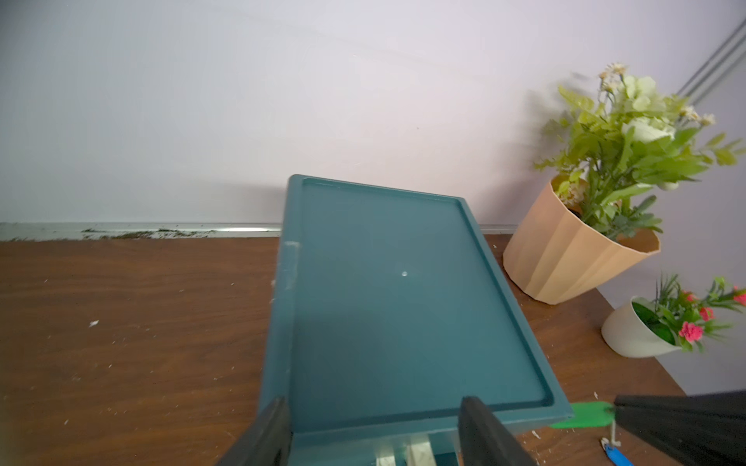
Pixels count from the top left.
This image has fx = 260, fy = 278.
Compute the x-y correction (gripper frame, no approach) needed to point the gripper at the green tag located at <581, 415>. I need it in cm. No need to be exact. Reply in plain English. Move 14 centimetres right and 9 centimetres down.
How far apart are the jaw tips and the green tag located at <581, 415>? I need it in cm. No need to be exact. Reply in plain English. Distance is 18 centimetres.
